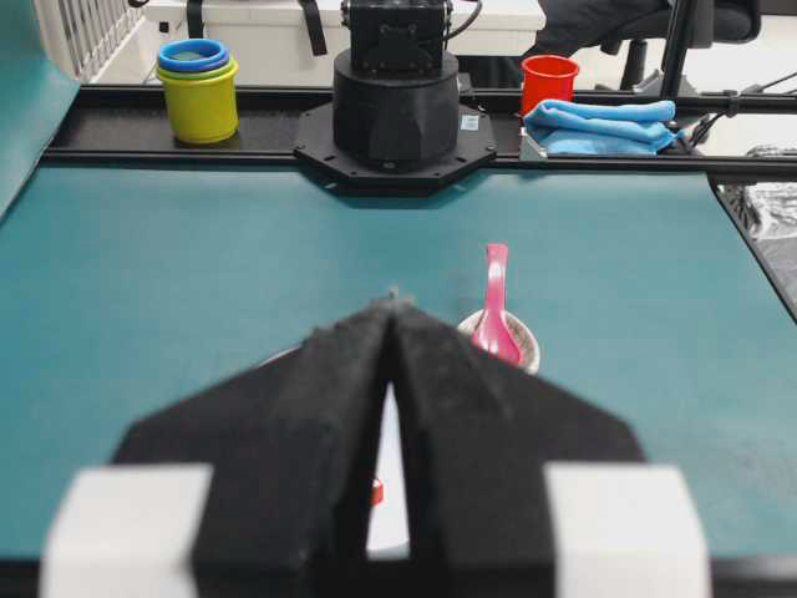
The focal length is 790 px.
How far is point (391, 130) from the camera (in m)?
0.762
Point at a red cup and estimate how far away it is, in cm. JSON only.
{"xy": [548, 81], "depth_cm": 89.8}
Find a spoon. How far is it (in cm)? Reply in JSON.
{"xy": [495, 312], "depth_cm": 55.6}
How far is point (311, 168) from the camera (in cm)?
80.5
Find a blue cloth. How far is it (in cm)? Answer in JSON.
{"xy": [600, 123], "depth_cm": 86.2}
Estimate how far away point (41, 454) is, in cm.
48.9
